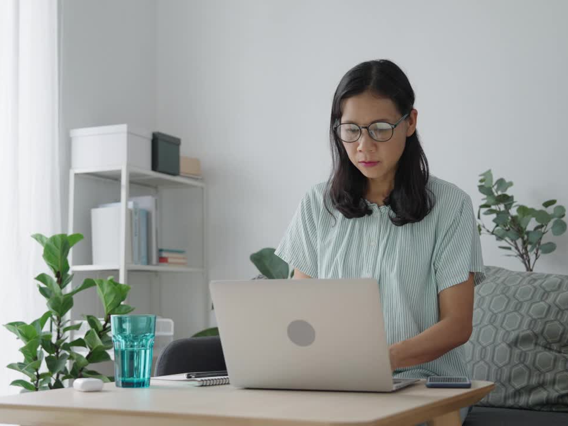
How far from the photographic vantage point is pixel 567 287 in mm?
2075

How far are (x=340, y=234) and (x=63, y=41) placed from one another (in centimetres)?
194

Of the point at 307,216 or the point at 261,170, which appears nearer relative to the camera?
the point at 307,216

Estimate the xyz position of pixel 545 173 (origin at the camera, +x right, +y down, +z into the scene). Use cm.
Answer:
(97, -15, 277)

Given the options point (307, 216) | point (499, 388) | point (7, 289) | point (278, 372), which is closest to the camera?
point (278, 372)

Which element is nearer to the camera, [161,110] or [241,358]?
[241,358]

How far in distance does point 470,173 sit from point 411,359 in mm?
1660

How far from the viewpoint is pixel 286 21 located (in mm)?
3342

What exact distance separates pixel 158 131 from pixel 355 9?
1014mm

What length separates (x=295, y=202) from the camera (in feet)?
10.6

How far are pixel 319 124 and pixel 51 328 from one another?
4.72 feet

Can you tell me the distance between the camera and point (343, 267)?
1578 mm

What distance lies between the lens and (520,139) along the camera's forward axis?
2.83 meters

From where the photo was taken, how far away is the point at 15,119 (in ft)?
8.80

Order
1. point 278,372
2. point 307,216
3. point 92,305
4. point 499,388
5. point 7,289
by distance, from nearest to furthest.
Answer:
point 278,372
point 307,216
point 499,388
point 7,289
point 92,305

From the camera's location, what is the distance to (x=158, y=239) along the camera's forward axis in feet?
10.9

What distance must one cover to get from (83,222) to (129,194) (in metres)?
0.35

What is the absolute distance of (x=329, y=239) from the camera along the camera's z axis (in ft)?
5.32

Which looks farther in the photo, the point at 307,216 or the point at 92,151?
the point at 92,151

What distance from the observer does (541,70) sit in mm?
2822

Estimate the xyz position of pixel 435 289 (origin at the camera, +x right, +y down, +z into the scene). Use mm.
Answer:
(314, 157, 1540)

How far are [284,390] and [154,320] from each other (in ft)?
0.81

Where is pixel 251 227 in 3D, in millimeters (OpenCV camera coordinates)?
(-144, 65, 3317)
